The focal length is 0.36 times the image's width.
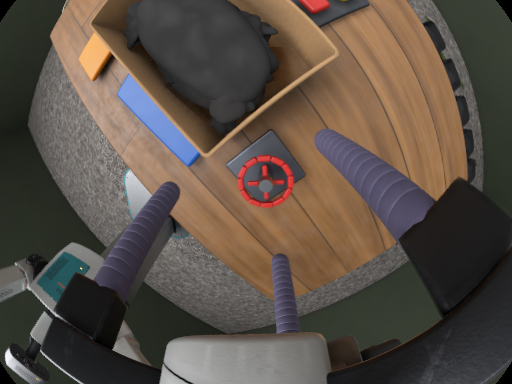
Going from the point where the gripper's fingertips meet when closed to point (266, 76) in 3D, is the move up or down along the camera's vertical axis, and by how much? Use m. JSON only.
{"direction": "up", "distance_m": 0.162}

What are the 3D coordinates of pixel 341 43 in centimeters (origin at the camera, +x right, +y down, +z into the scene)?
(16.7, -29.0, 25.2)

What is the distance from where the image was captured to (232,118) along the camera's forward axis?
245 millimetres

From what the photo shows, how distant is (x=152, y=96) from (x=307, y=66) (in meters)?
0.264

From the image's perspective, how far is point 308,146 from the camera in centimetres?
35.1

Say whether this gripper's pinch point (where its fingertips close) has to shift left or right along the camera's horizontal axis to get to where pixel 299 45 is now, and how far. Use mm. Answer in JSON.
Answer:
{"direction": "right", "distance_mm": 69}

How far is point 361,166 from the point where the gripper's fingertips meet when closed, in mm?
91

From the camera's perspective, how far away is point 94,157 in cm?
121.4

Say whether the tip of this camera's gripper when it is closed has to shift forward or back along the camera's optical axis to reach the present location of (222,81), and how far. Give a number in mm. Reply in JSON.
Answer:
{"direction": "forward", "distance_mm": 74}

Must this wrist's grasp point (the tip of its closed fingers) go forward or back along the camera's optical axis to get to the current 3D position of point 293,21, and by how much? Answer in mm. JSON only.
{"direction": "forward", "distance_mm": 31}

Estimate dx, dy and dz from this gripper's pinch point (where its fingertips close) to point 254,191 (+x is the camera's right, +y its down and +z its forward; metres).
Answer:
(-0.004, -0.008, 0.249)

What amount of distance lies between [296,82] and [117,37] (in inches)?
13.59

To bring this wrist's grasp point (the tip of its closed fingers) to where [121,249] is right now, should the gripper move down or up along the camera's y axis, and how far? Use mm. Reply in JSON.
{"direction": "down", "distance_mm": 19}

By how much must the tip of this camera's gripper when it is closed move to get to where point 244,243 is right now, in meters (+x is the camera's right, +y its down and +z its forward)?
(-0.031, 0.126, 0.325)

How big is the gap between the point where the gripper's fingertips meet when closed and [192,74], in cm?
20.4

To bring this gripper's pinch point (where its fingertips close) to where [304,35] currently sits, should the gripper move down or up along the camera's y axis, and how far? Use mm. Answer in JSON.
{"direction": "up", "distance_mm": 224}

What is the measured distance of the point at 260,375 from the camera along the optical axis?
0.92 inches

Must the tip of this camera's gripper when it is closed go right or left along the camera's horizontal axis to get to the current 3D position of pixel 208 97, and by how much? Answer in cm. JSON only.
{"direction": "left", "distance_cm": 6.9}

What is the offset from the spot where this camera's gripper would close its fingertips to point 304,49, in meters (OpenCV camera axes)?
(0.076, -0.233, 0.085)

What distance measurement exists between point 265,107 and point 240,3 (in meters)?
0.268
